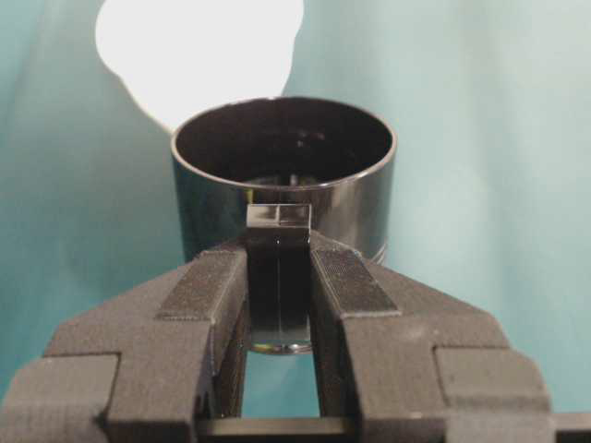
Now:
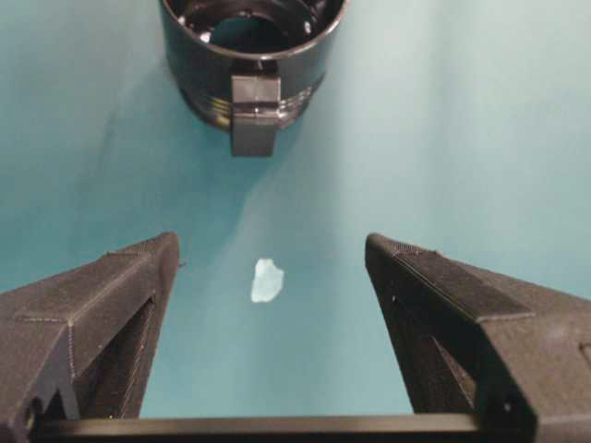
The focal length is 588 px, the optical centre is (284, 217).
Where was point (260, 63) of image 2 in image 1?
moved
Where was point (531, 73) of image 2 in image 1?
out of view
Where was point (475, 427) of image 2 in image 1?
on the gripper
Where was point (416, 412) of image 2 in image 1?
on the gripper
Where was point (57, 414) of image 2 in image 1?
on the gripper
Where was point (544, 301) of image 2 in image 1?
on the gripper
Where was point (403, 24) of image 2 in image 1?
[444, 210]
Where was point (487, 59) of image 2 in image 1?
[547, 240]
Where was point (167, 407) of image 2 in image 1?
out of view
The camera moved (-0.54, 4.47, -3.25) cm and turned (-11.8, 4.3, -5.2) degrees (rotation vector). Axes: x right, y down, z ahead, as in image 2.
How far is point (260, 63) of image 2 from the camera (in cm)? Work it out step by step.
Same point in image 1: it moved, so can't triangulate
Estimated depth ≈ 20.5 cm
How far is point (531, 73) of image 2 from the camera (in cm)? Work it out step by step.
Same point in image 1: out of view, so can't triangulate
Estimated depth ≈ 29.0 cm
